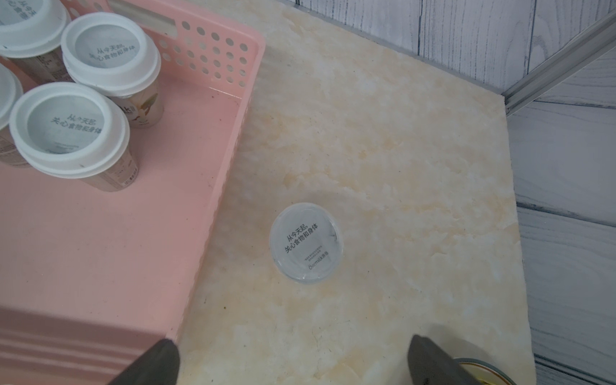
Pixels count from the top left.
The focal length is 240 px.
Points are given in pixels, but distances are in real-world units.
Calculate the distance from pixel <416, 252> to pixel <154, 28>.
39 centimetres
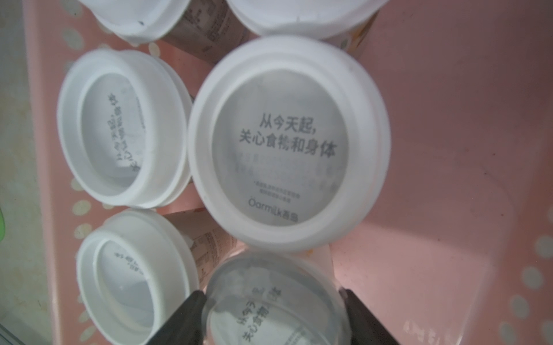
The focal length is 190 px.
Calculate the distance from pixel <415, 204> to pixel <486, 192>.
3 centimetres
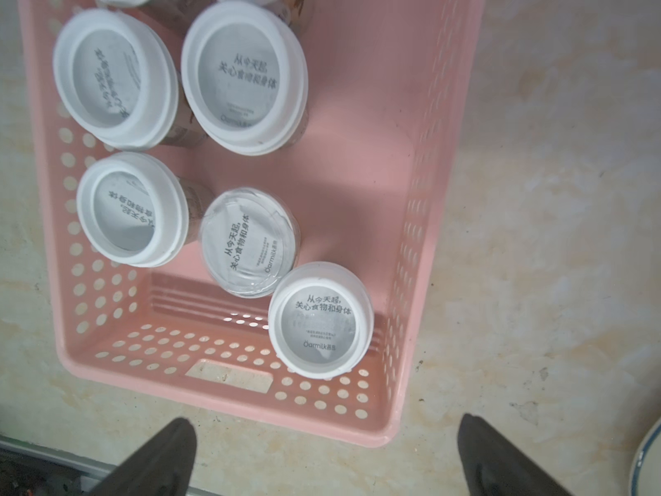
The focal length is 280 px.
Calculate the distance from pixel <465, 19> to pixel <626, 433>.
33 centimetres
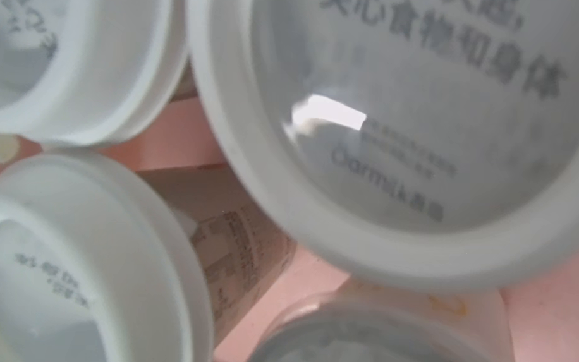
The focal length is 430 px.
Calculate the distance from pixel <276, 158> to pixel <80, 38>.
4 centimetres
